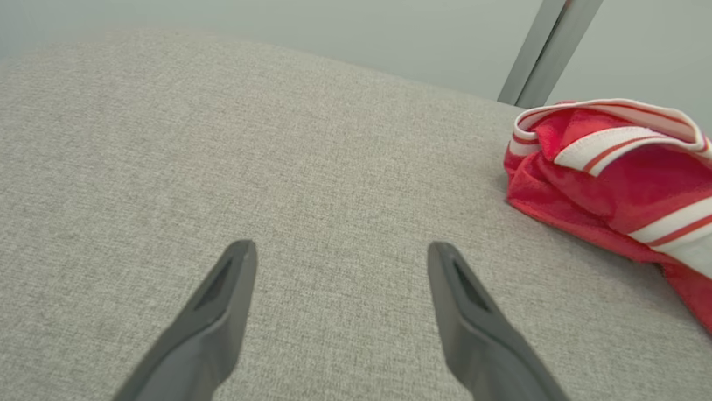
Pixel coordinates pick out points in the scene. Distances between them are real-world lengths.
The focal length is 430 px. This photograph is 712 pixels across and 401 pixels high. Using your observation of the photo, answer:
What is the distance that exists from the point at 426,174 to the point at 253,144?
109 mm

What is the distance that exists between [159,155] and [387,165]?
135mm

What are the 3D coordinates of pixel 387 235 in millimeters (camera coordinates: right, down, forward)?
(16, 18, 223)

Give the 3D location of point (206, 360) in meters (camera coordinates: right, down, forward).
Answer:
(-0.027, 0.029, 0.075)

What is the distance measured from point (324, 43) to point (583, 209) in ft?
1.778

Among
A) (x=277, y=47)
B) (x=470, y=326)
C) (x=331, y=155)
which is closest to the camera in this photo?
(x=470, y=326)

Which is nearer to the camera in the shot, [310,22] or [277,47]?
[277,47]

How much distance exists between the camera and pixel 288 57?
395 mm

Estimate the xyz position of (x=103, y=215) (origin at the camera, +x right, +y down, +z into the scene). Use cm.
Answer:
(-11.9, 0.7, 19.4)

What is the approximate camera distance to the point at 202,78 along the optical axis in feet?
1.048

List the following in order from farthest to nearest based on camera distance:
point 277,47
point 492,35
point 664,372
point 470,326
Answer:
point 492,35, point 277,47, point 664,372, point 470,326

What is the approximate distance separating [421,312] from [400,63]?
1.887 feet

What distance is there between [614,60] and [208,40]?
0.599 m

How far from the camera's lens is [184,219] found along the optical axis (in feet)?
0.662

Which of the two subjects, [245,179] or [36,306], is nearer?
[36,306]

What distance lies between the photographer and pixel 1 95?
0.262m

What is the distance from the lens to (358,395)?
0.514ft

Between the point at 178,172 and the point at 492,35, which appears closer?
the point at 178,172

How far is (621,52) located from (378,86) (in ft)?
1.608

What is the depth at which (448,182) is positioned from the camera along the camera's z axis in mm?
271

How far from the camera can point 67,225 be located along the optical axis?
0.185 m

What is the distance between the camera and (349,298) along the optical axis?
0.188 metres

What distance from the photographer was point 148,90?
290 millimetres
